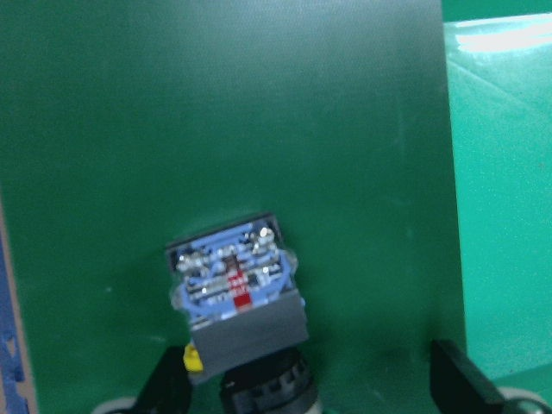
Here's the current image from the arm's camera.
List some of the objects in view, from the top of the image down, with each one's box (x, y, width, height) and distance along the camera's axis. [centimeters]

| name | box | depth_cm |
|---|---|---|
| blue and grey toy block | [166, 213, 142, 170] | 11.1 |
| black ridged wheel | [220, 348, 97, 66] | 11.5 |

